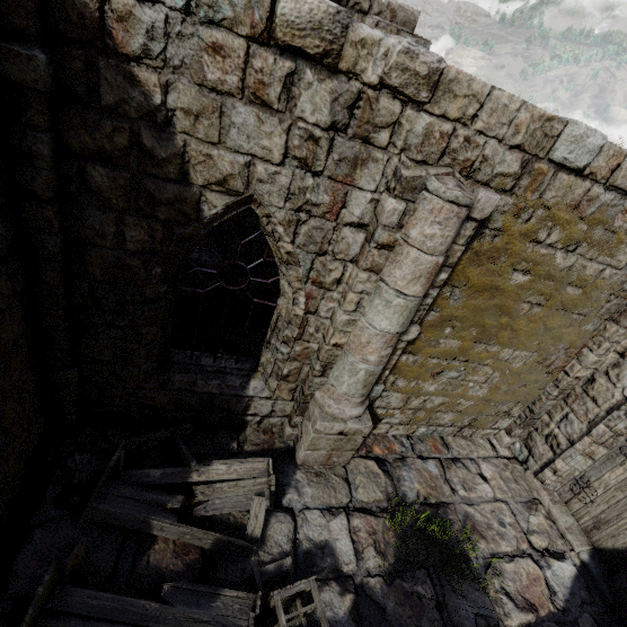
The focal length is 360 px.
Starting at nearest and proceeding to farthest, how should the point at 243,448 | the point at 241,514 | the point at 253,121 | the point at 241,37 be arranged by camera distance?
1. the point at 241,37
2. the point at 253,121
3. the point at 241,514
4. the point at 243,448

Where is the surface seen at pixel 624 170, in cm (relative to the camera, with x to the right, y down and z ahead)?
(400, -183, 462)

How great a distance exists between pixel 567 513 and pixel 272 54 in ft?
30.8

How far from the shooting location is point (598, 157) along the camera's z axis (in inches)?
177

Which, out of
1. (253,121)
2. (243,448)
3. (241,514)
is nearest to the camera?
(253,121)

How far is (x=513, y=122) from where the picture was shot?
406 centimetres

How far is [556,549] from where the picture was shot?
6615mm

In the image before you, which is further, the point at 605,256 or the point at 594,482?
the point at 594,482

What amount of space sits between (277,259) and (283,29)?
8.16 feet

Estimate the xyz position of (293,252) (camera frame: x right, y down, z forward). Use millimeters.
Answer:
(-248, -771, 4579)

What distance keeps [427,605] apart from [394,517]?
1244mm

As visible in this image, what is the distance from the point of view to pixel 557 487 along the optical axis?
7.55 m

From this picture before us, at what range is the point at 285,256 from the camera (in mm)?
4690

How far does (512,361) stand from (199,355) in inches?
227

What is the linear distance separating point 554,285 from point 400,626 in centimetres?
550

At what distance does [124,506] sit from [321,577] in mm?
2878

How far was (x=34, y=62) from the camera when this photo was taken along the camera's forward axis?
289 centimetres

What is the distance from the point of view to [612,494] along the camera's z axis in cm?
660

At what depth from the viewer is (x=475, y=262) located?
5148 mm

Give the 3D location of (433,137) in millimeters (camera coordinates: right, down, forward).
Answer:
(1330, -1947, 4011)

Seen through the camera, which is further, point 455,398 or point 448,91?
point 455,398

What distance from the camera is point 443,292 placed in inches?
213

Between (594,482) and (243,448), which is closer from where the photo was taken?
(243,448)
